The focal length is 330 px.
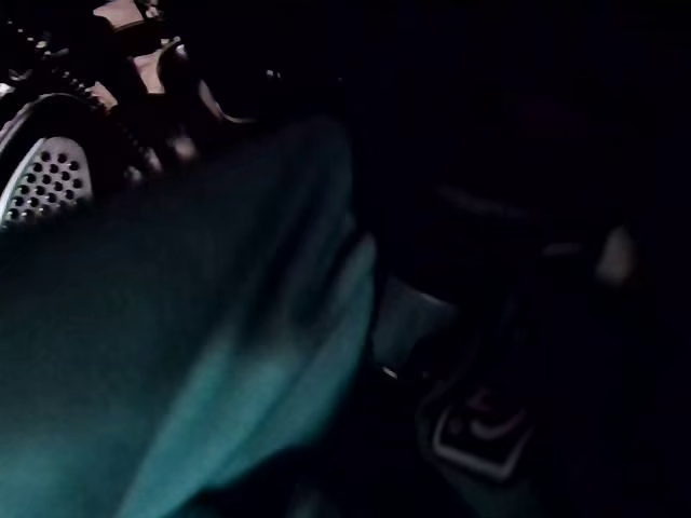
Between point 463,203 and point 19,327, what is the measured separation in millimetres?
82

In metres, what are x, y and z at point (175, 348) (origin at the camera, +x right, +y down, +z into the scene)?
(-0.027, 0.012, 0.049)

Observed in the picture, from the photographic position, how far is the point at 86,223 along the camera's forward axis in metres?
0.04

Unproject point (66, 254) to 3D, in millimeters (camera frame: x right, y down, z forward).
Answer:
(-38, -2, 43)

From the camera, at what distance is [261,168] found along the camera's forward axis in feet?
0.20

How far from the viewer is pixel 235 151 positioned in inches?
2.36

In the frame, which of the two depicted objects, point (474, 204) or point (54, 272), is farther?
point (474, 204)

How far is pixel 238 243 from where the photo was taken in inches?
2.23

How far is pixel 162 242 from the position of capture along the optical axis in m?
0.05

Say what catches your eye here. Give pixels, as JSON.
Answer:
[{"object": "perforated drum", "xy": [42, 183]}]

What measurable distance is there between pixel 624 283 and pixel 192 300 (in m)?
0.09

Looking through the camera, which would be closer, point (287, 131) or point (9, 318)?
point (9, 318)

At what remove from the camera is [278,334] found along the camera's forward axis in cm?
6.0

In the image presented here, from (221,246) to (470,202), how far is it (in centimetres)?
5.4

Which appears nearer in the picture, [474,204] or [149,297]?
[149,297]

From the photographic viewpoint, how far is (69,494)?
4.2cm

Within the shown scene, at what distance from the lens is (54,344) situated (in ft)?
0.14

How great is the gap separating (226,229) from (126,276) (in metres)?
0.02
